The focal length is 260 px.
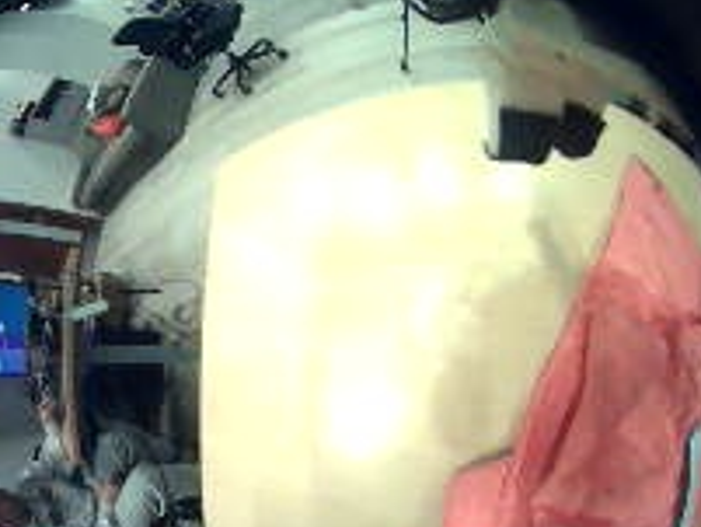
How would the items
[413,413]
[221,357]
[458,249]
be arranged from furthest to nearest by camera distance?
[221,357] > [458,249] > [413,413]

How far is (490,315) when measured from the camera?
0.175 m

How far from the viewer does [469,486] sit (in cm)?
12.5

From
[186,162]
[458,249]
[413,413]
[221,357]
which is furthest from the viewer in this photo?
[186,162]

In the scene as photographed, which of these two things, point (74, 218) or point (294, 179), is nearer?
point (294, 179)

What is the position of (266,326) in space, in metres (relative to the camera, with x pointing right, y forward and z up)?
(-0.081, 0.243, -0.059)

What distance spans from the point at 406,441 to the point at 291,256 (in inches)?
7.55

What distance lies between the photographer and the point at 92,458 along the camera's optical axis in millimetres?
638

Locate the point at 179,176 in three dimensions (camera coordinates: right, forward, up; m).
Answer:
(-1.400, 2.059, 0.879)

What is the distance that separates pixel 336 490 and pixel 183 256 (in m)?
1.969

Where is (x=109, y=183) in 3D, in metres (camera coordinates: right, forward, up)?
(-2.950, 2.648, 1.387)

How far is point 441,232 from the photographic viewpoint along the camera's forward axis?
206 millimetres

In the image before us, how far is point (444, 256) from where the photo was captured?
20.0cm

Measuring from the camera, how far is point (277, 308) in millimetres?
244

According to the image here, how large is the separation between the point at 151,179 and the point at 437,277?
3.224m

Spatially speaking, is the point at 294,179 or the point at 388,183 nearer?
the point at 388,183

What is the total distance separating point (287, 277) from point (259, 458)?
19.0 cm

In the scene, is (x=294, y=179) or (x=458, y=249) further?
(x=294, y=179)

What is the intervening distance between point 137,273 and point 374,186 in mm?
2620

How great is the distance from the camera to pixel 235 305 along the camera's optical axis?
26.9 cm

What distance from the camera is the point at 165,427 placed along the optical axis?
1.302 meters

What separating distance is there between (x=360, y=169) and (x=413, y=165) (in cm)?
4.7

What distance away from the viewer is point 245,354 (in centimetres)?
24.4
